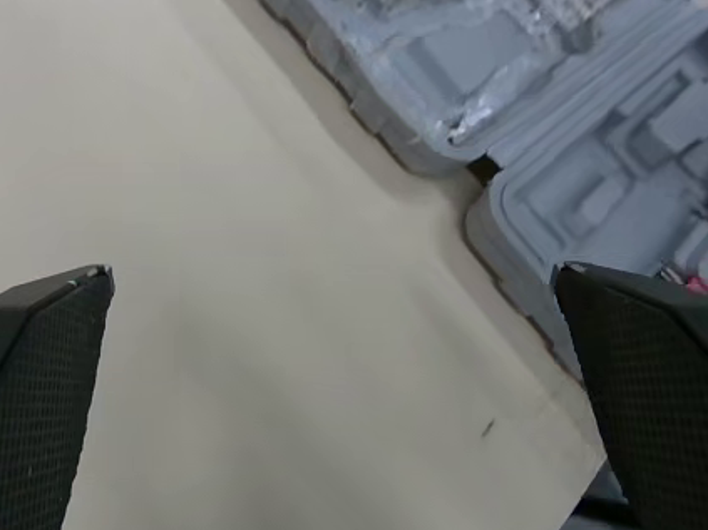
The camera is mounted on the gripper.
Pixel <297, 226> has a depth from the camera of 0.194 metres.
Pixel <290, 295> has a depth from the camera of 0.185 metres.
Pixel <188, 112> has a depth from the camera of 0.192 metres.
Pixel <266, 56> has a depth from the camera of 0.212 metres.
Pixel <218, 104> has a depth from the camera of 0.198 metres.
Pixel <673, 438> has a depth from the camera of 0.077 metres.
